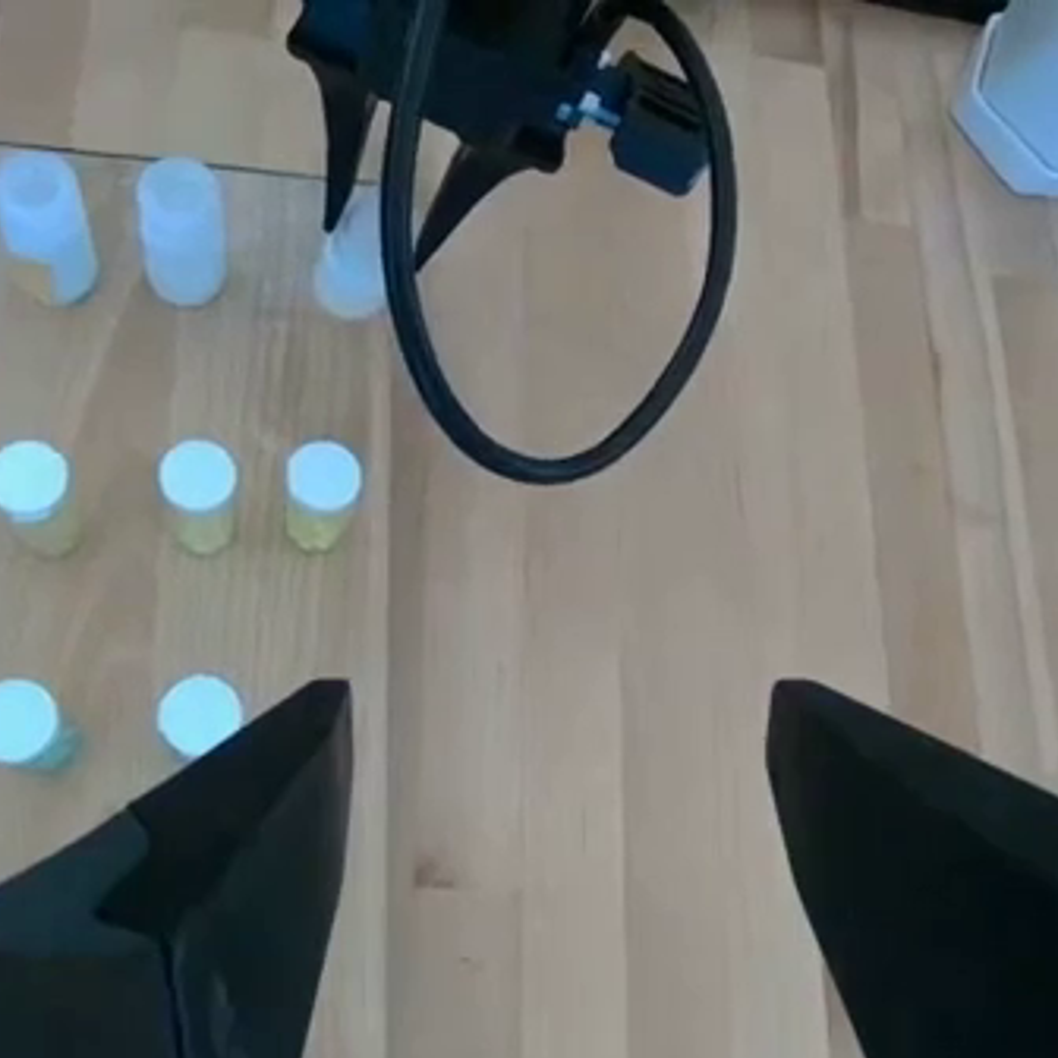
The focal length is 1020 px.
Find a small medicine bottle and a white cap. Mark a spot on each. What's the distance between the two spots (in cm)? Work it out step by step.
Small medicine bottle: pixel (29, 470), depth ~ 34.7 cm
White cap: pixel (196, 706), depth ~ 33.4 cm
Offset across the image ~ 9.9 cm
Depth offset = 34.7 - 33.4 = 1.3 cm
Straight-line distance = sqrt(offset across the image**2 + depth offset**2) = sqrt(9.9**2 + 1.3**2) = 10.0 cm
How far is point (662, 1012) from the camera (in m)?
0.439
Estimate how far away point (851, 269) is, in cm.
57.9
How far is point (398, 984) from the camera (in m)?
0.422
